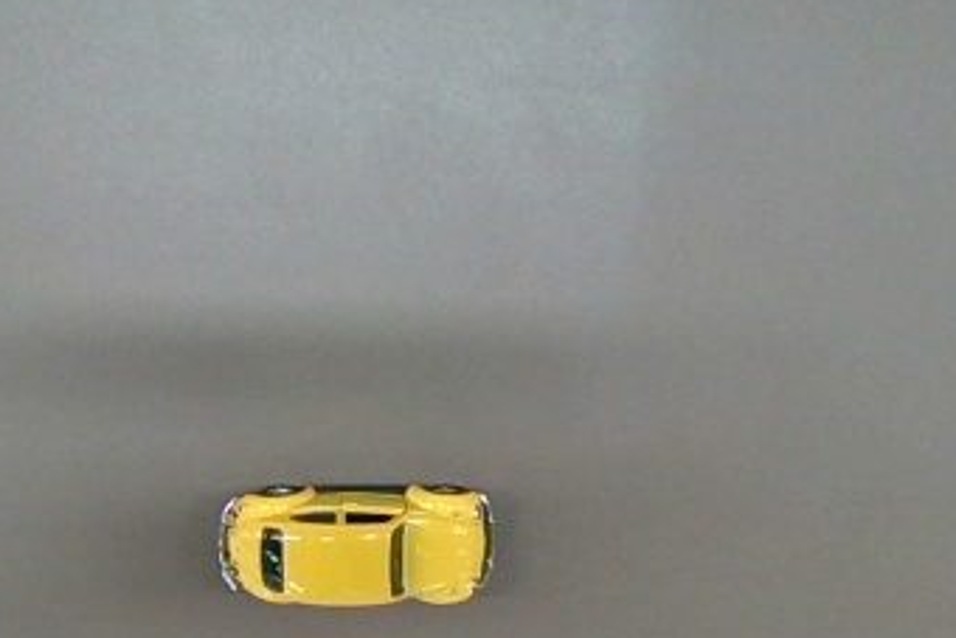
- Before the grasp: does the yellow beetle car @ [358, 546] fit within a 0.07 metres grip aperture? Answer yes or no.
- Yes
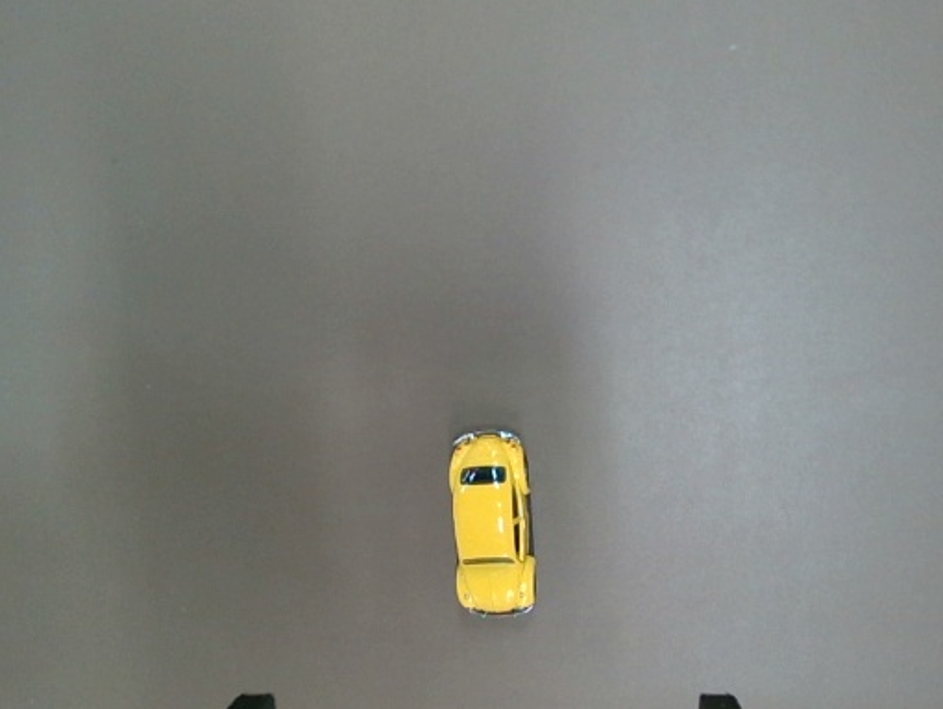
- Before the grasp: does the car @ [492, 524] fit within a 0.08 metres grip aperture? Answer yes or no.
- Yes
